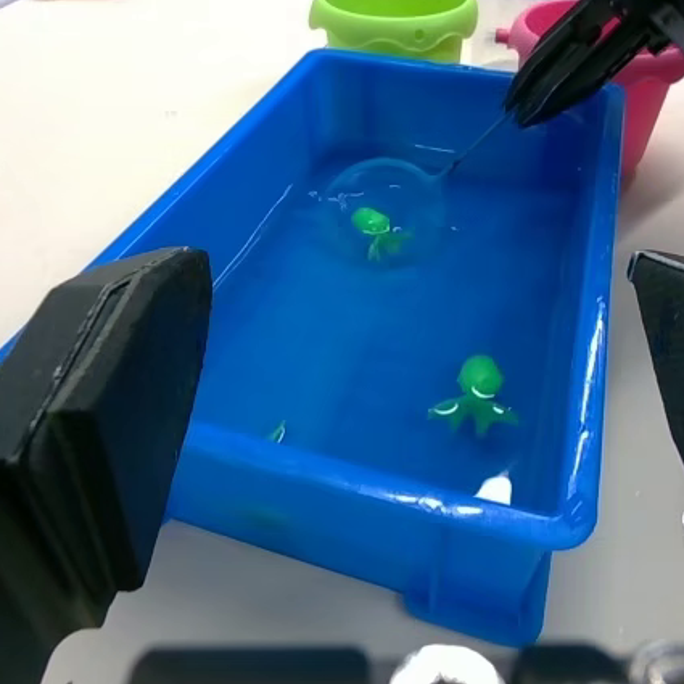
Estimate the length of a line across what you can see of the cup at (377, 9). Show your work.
Physical size ≈ 10.4 cm
Edge pixels: (315, 1), (476, 22)
Size in pixels = √((476 - 315)² + (22 - 1)²) = 162 px
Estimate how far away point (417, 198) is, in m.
0.37
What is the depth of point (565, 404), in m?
0.19
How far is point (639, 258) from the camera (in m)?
0.10
